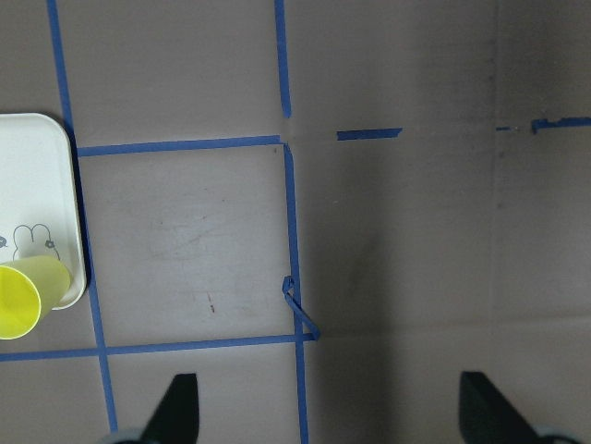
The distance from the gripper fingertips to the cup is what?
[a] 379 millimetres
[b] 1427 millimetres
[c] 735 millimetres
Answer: [a] 379 millimetres
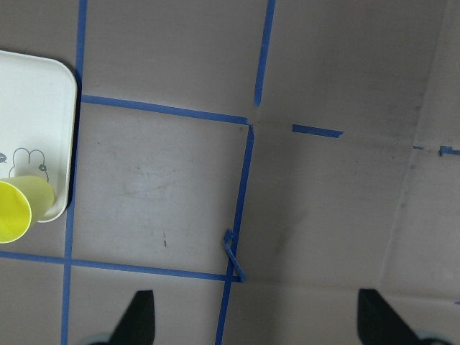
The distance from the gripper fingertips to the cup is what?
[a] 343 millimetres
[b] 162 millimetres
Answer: [a] 343 millimetres
